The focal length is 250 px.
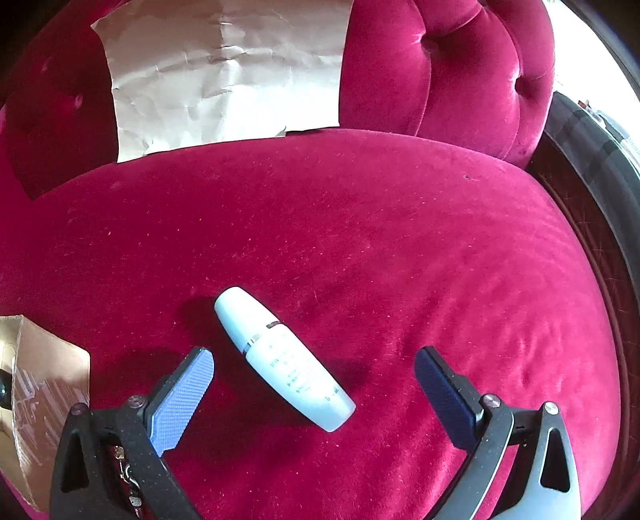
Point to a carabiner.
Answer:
(127, 473)

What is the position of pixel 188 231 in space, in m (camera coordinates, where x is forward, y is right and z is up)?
(0.175, -0.102, 0.038)

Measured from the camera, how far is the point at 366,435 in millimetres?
119

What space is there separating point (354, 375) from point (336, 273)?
0.220 ft

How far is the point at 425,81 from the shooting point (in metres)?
0.23

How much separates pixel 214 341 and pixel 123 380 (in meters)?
0.08

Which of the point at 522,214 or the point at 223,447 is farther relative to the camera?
the point at 522,214

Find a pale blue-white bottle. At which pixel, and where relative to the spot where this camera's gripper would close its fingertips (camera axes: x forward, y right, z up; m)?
(280, 356), offset (-0.011, -0.019, -0.002)

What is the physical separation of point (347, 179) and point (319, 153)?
50mm

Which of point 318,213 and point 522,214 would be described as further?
point 522,214

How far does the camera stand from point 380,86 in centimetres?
23.3

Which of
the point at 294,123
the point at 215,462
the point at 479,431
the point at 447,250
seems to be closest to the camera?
the point at 479,431

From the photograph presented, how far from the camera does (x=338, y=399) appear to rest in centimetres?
11.2

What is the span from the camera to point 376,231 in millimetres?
182

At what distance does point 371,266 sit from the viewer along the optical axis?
0.17 meters

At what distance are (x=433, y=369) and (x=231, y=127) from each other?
305 millimetres

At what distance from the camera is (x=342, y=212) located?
18.9cm

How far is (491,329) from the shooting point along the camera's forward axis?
15.0 centimetres

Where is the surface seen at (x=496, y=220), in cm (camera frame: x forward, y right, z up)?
(20.2, 18.6, 6.2)
